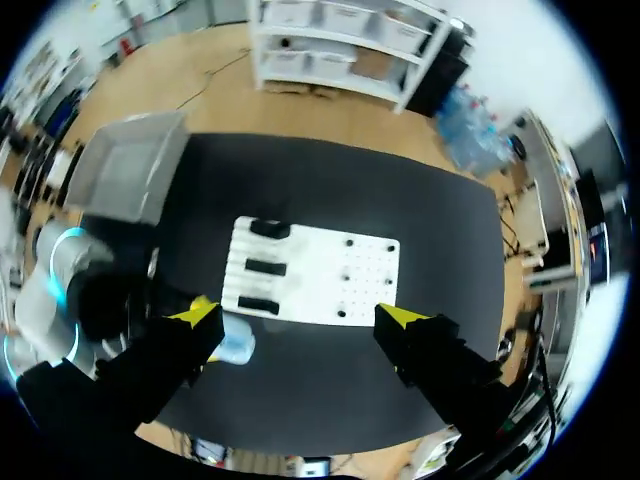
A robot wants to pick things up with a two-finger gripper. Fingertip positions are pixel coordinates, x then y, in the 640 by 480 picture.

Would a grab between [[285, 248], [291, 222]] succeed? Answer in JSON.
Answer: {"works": true}

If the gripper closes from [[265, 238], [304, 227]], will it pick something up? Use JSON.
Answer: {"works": false, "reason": "finger_hits_object"}

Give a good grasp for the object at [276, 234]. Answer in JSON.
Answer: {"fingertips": [[267, 245], [273, 219]]}

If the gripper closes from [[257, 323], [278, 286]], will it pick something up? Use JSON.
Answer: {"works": true}

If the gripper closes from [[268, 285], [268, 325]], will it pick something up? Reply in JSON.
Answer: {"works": true}

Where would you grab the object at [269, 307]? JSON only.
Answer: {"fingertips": [[258, 315], [261, 291]]}

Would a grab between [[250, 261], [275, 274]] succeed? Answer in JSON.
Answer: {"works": false, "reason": "too_narrow"}

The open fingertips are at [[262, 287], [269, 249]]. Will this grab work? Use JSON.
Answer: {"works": true}

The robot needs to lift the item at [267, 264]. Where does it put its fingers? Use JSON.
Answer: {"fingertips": [[264, 280], [268, 256]]}

